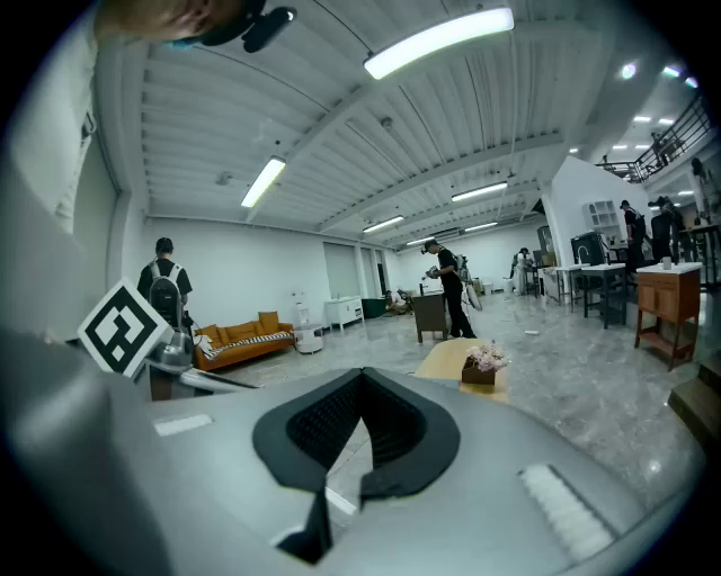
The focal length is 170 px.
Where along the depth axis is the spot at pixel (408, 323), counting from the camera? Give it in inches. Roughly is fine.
153 in.
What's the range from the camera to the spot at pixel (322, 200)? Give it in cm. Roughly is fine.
315 cm.
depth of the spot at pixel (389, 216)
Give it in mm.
4412 mm.
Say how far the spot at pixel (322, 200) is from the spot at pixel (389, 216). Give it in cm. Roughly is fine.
199 cm.
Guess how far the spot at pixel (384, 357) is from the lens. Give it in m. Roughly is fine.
2.24 m.
